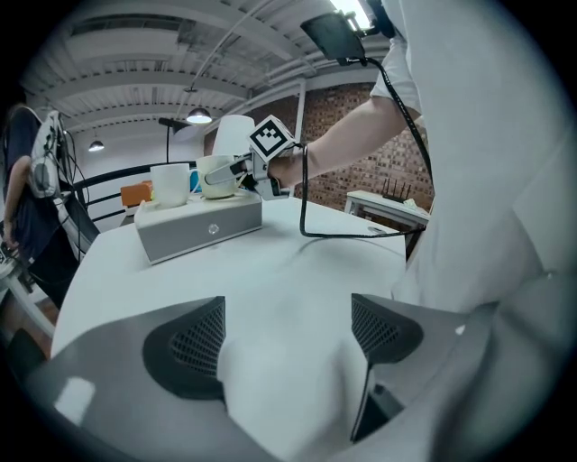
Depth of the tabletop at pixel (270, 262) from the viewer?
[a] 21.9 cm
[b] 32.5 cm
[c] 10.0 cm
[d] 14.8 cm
[a] 21.9 cm
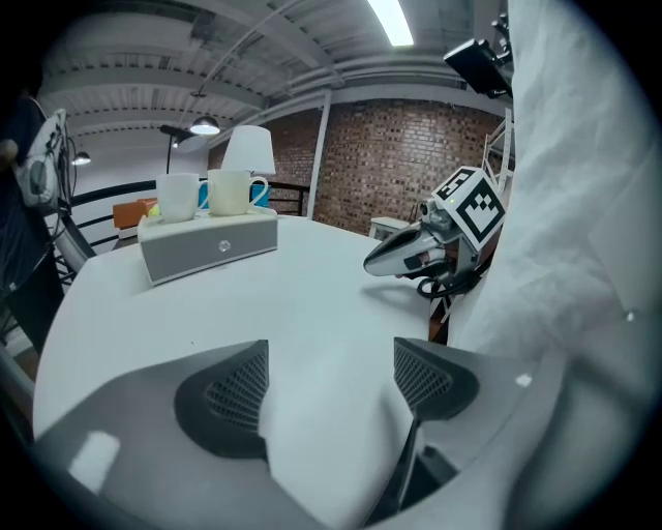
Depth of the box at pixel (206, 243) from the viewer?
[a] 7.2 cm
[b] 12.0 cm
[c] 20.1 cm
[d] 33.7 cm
[c] 20.1 cm
